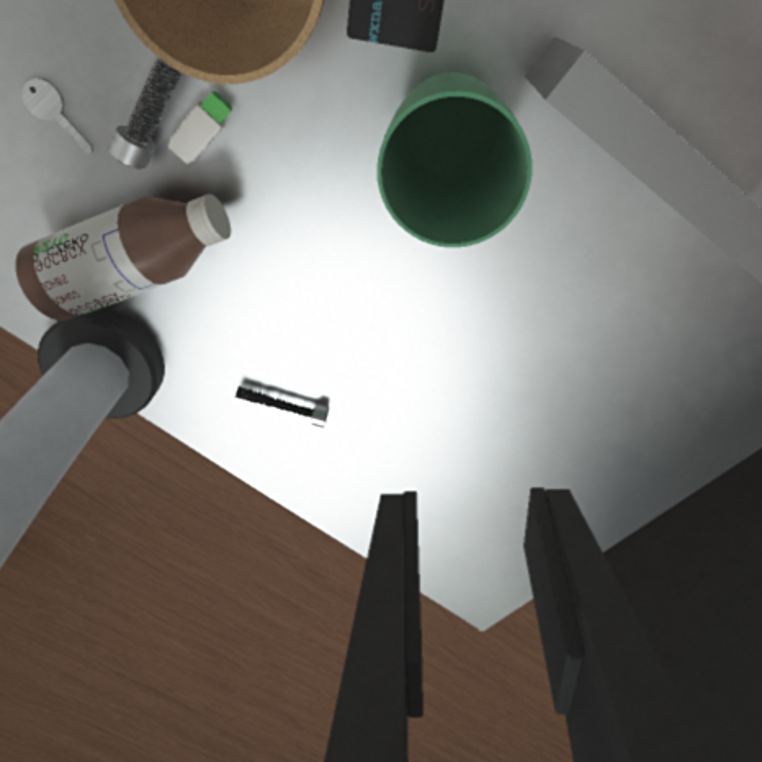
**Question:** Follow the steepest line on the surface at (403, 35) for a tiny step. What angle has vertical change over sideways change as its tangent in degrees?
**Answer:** 0°

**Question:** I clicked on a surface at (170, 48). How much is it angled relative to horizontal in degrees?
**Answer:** 78°

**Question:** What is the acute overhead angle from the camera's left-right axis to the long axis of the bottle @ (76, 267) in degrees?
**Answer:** 22°

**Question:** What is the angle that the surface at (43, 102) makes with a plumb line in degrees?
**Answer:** 89°

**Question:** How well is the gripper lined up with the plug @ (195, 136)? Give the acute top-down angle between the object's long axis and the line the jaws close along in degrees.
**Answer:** 43°

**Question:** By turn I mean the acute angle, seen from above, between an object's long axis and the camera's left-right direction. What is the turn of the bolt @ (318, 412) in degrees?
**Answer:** 17°

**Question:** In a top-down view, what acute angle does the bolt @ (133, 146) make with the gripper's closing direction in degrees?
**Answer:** 54°

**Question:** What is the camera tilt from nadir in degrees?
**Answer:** 33°

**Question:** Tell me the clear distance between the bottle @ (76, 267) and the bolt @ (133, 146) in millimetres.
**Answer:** 17 millimeters

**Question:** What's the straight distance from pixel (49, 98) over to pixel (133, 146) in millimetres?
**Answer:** 65 millimeters

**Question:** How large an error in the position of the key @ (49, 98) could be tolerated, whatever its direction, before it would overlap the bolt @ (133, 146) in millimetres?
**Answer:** 20 millimeters

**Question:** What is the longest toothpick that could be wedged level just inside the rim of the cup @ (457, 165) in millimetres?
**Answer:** 70 millimeters

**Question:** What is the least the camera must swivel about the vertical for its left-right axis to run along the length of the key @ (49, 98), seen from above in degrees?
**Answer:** 45°

